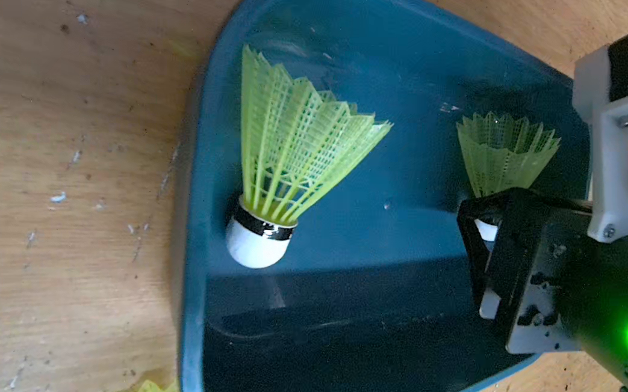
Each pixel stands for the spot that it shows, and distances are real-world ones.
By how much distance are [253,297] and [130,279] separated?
52 mm

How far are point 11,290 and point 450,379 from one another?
0.629 ft

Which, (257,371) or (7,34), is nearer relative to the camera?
(7,34)

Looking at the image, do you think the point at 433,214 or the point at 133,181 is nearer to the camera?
the point at 133,181

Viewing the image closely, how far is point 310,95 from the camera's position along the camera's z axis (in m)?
0.149

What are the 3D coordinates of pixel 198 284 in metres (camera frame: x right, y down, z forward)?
(-0.030, 0.023, 0.122)

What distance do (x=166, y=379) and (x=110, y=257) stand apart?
0.188 ft

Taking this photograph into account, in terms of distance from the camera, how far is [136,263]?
0.589ft

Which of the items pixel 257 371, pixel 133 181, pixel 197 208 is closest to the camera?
pixel 197 208

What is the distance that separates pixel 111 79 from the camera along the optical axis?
6.50 inches

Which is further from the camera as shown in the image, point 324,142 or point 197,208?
point 324,142

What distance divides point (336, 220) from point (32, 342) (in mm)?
127

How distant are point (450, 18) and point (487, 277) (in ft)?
0.378

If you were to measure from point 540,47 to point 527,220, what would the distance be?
202 millimetres

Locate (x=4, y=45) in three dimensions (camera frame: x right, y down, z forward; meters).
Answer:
(-0.095, -0.045, 0.151)

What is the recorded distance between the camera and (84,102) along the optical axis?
0.533ft

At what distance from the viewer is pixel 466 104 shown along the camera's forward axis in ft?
0.828

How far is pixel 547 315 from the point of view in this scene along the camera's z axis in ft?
0.556

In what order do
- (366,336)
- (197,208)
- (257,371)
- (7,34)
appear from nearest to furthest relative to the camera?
(197,208) → (7,34) → (257,371) → (366,336)

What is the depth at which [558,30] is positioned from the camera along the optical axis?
31.6 cm

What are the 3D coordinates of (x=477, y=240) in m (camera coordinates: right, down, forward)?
(0.095, 0.024, 0.219)

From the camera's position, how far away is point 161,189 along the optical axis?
179mm

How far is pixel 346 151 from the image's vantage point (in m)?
0.163
